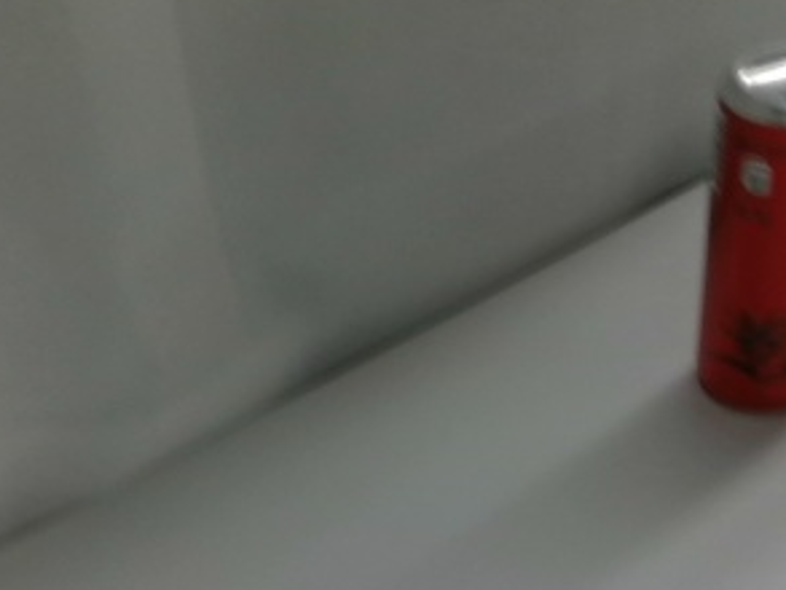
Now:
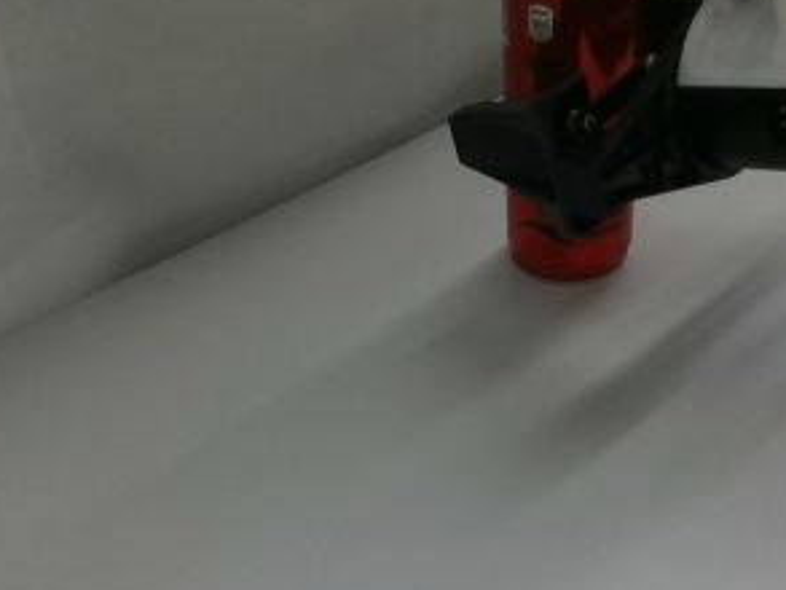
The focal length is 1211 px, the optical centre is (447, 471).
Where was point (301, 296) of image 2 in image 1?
[478, 421]
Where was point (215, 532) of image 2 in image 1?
out of view
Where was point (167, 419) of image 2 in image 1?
[348, 557]
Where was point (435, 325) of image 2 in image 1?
[618, 461]
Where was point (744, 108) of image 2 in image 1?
moved
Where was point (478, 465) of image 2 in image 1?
out of view
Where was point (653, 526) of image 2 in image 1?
out of view
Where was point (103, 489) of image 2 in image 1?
out of view
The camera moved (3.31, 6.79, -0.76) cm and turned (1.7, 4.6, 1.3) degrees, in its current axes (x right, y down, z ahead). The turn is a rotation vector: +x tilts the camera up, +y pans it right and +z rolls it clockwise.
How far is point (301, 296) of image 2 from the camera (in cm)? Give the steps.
In image 1: (478, 421)
Lens distortion: small
With the camera's turn undone = (478, 421) rotated by (-1.7, -4.6, -1.3) degrees = (380, 457)
Parallax in y = 457 − 296 = 161 px
Pixels from centre = 457 − 471 = -14 px
Depth = (focal length × move down − pixels from centre × move ahead) ÷ parallax = (1211 × 6.79 − (-14) × (-0.76)) ÷ 161 = (8222.69 − 10.64) ÷ 161 = 8212.05 ÷ 161 = 51.0 cm
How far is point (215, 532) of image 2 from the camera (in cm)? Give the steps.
In image 1: out of view, so can't triangulate
Depth ≈ 42.8 cm
